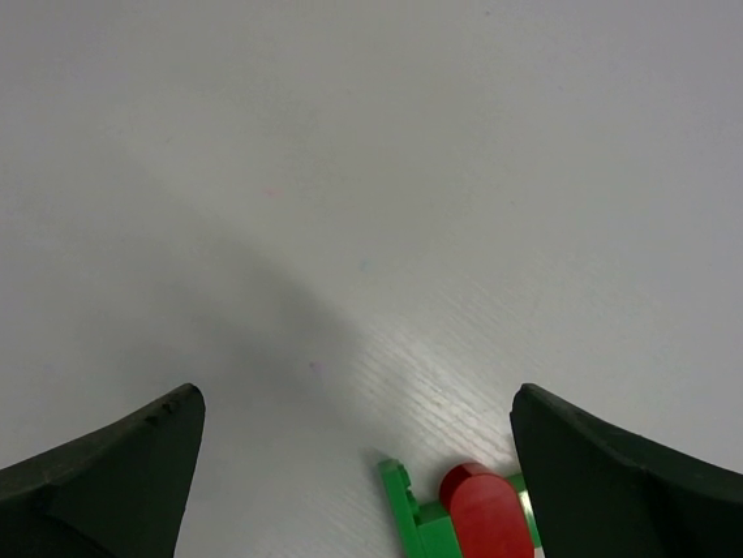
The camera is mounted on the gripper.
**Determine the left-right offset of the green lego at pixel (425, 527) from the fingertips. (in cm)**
right 3.5 centimeters

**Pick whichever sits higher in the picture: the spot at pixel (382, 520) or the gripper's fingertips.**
the gripper's fingertips

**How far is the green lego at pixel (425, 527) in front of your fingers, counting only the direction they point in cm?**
1.5 centimeters

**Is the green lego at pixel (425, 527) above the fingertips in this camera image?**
no

